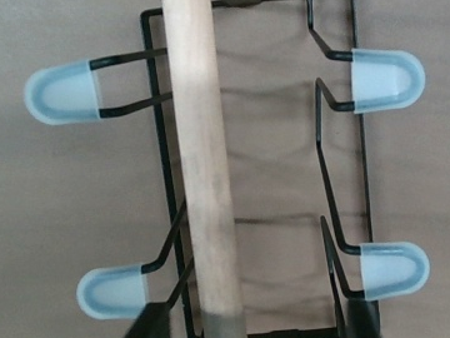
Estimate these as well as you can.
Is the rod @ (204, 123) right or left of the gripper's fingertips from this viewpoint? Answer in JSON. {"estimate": "left"}
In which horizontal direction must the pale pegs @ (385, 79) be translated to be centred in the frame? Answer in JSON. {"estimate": "left"}
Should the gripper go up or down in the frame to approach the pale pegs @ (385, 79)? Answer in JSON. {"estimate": "up"}
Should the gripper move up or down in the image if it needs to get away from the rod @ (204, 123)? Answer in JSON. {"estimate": "down"}
